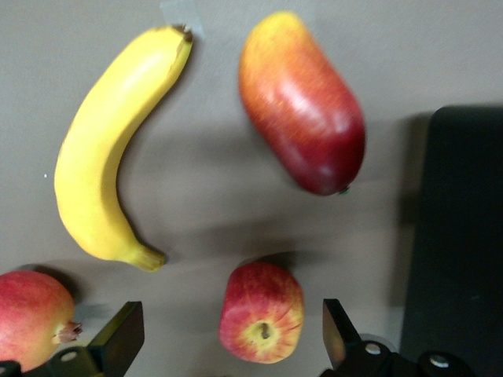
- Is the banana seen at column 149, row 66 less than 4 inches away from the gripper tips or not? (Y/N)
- N
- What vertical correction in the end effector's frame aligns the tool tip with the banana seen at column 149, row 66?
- 5.4 inches up
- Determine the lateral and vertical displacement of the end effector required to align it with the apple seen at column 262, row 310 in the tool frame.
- 0.7 inches to the right, 1.0 inches down
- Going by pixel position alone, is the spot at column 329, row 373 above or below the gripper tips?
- below
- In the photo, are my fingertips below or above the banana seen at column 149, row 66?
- below
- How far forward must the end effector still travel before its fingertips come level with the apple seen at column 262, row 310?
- 2.0 inches
